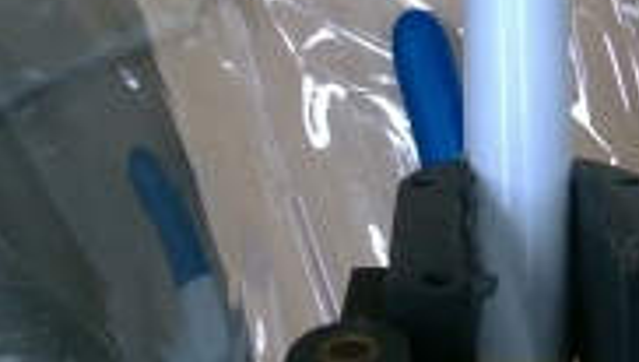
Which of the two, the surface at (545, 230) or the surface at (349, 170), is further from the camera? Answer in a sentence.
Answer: Comparing the surface at (545, 230) with the surface at (349, 170), the object at greater depth is the surface at (349, 170).
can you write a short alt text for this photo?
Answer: close-up of a robot gripper with a white cylindrical object between its jaws, above crinkly clear plastic.
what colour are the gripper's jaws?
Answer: black or dark grey
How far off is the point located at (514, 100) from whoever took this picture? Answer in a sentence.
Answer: The point located at (514, 100) is at a depth of 0.108 m.
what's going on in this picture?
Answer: a dark gripper is holding a white rod-shaped object over clear, shiny plastic, with blue-tipped items nearby.
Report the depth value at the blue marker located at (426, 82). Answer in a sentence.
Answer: The depth of the blue marker located at (426, 82) is 0.196 m.
